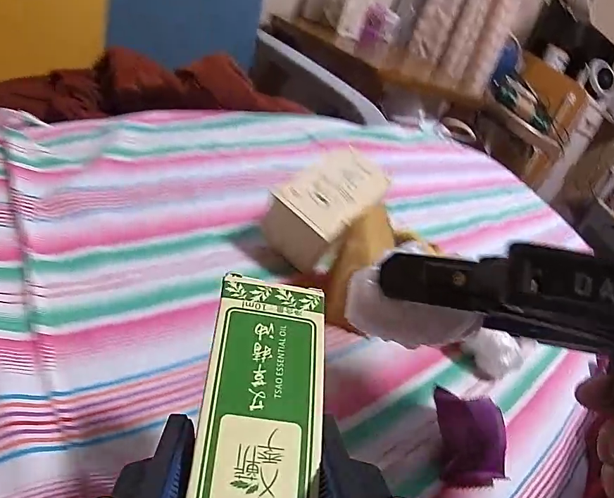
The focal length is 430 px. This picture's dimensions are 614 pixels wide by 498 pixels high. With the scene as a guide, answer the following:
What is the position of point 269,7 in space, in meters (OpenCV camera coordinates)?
(-0.096, -0.798, 1.261)

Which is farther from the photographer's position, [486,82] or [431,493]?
[486,82]

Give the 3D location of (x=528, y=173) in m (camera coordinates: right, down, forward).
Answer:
(1.129, -0.413, 1.984)

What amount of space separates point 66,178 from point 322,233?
22.0cm

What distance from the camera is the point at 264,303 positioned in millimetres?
124

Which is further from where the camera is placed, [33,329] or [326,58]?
[326,58]

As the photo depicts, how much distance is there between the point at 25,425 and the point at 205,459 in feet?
0.44

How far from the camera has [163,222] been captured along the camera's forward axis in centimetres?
32.3

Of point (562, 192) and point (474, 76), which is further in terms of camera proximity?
point (562, 192)

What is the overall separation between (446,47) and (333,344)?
5.160 feet

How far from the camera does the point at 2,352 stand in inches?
7.24

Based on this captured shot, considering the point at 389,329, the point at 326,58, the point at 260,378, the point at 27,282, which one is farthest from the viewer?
the point at 326,58

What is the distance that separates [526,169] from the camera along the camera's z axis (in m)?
1.97

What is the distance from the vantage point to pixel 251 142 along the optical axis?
474 millimetres

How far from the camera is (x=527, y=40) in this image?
6.460ft

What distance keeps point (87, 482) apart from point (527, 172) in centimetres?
225.9

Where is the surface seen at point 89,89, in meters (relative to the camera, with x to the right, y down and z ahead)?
(-0.367, -0.294, 0.658)

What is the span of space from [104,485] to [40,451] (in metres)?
0.04

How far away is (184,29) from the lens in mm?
872

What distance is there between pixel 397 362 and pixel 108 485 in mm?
205

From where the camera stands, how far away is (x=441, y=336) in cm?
18.9

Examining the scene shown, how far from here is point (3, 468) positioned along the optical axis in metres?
0.14

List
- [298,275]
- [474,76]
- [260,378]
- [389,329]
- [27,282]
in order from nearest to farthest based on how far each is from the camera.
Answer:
[260,378] → [389,329] → [27,282] → [298,275] → [474,76]
